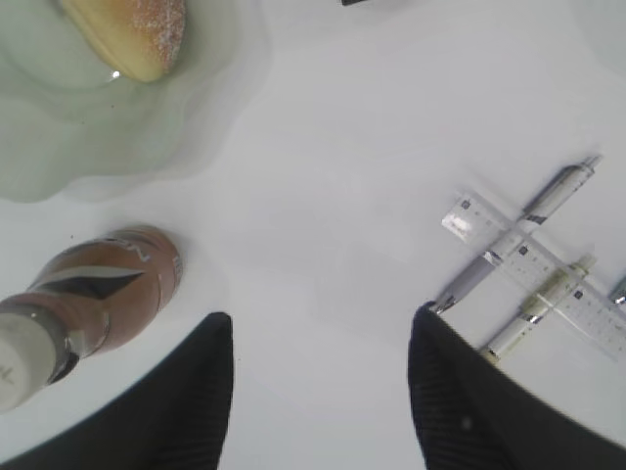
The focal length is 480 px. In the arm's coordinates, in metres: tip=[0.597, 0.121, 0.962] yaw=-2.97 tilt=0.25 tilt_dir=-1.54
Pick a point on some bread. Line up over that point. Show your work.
Bread: at (132, 33)
Spot straight below the gripper: (307, 232)
Error right in the picture ≈ -0.089 m
Error up in the picture ≈ 0.109 m
Picture right, in the arm's axes = (cos(yaw), sin(yaw)) = (cos(-2.97), sin(-2.97)) = (-0.985, -0.171)
Picture up, in the arm's axes = (-sin(yaw), cos(yaw)) = (0.171, -0.985)
Move = error right × picture right + error up × picture up = -0.089 × (-0.985, -0.171) + 0.109 × (0.171, -0.985) = (0.106, -0.092) m
Goal = tip + move = (0.597, 0.121) + (0.106, -0.092) = (0.703, 0.029) m
Distance to move = √(0.106² + (-0.092)²) = 0.140 m
Lined up before moving (within 0.02 m)? 0.140 ≥ 0.02, so no
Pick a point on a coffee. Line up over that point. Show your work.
Coffee: at (97, 305)
Spot straight below the gripper: (307, 232)
Error right in the picture ≈ -0.092 m
Error up in the picture ≈ -0.017 m
Picture right, in the arm's axes = (cos(yaw), sin(yaw)) = (cos(-2.97), sin(-2.97)) = (-0.985, -0.171)
Picture up, in the arm's axes = (-sin(yaw), cos(yaw)) = (0.171, -0.985)
Move = error right × picture right + error up × picture up = -0.092 × (-0.985, -0.171) + (-0.017) × (0.171, -0.985) = (0.088, 0.032) m
Goal = tip + move = (0.597, 0.121) + (0.088, 0.032) = (0.685, 0.153) m
Distance to move = √(0.088² + 0.032²) = 0.094 m
Lined up before moving (within 0.02 m)? 0.094 ≥ 0.02, so no
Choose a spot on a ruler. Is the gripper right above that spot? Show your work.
Ruler: at (549, 294)
Spot straight below the gripper: (307, 232)
Error right in the picture ≈ 0.164 m
Error up in the picture ≈ -0.040 m
Picture right, in the arm's axes = (cos(yaw), sin(yaw)) = (cos(-2.97), sin(-2.97)) = (-0.985, -0.171)
Picture up, in the arm's axes = (-sin(yaw), cos(yaw)) = (0.171, -0.985)
Move = error right × picture right + error up × picture up = 0.164 × (-0.985, -0.171) + (-0.040) × (0.171, -0.985) = (-0.168, 0.011) m
Goal = tip + move = (0.597, 0.121) + (-0.168, 0.011) = (0.429, 0.132) m
Distance to move = √((-0.168)² + 0.011²) = 0.168 m
Lined up (within 0.02 m)? 0.168 ≥ 0.02, so no
